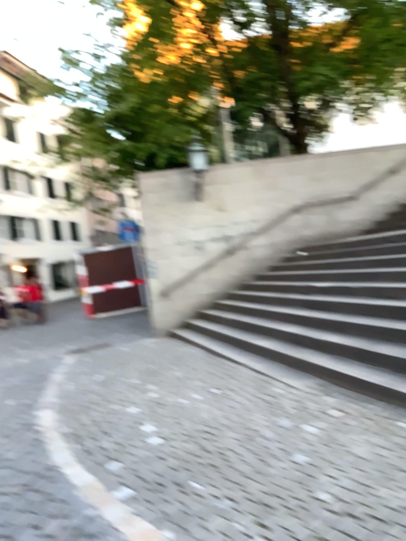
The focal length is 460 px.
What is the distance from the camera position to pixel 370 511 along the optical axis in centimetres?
226

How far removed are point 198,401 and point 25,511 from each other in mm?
1811

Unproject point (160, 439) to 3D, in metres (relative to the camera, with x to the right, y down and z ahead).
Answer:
(-0.33, 1.41, 3.66)

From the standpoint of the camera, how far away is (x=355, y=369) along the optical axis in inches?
165

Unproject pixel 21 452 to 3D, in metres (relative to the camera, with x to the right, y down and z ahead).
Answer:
(-1.52, 1.58, 3.84)

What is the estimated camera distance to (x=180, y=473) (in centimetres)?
305

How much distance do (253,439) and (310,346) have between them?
5.94 ft

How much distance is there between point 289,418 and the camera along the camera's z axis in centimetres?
365

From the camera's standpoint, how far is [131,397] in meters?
4.78

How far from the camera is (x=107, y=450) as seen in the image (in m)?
3.66

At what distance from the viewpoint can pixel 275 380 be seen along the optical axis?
458 centimetres

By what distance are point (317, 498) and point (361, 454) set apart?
0.60 m

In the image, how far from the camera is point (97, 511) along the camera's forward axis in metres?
2.77

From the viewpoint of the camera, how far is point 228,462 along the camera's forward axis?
3074mm

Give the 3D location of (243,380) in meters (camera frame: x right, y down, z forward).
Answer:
(0.42, 1.19, 4.68)
